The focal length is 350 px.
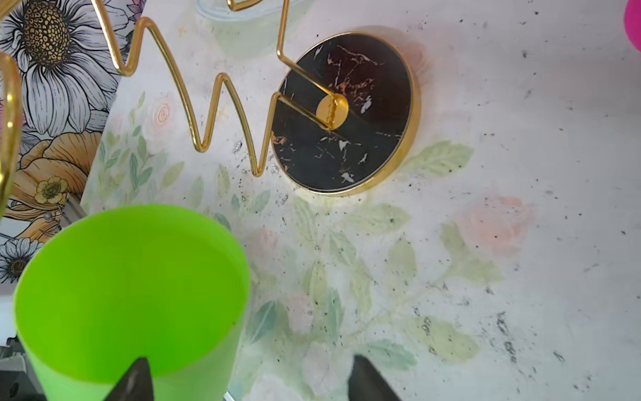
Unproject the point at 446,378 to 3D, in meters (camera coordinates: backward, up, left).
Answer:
(-0.308, -0.128, -0.093)

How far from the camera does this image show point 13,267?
2.033ft

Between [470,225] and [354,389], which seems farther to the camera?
[470,225]

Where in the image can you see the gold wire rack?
[339, 110]

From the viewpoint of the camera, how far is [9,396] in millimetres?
186

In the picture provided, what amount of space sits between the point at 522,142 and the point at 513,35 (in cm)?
8.3

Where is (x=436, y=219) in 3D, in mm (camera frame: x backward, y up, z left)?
(-323, -14, -92)

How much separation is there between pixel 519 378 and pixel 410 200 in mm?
138

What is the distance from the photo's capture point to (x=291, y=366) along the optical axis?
37.2cm

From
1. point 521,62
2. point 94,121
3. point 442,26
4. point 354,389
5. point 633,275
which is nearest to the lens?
point 354,389

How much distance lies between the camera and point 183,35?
1.717ft

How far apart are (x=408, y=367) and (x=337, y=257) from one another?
10.3 cm

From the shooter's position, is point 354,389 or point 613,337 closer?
point 354,389

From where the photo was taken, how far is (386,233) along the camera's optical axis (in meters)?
0.340

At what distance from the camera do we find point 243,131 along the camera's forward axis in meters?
0.439

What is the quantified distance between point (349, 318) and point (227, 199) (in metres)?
0.200

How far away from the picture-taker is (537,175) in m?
0.294

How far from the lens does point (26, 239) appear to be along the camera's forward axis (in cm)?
61.8
